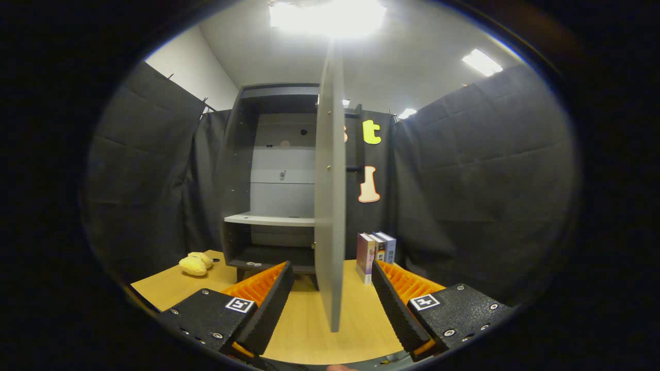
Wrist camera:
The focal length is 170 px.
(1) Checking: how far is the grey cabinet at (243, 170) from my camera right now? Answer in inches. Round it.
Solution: Roughly 27 in
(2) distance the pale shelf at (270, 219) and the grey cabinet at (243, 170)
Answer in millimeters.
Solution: Roughly 310 mm
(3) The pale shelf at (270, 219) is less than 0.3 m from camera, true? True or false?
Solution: False
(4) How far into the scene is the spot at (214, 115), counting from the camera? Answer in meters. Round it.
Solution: Roughly 1.08 m
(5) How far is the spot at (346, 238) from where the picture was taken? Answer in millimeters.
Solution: Roughly 1143 mm
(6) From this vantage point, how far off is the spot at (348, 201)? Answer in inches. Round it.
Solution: Roughly 47 in
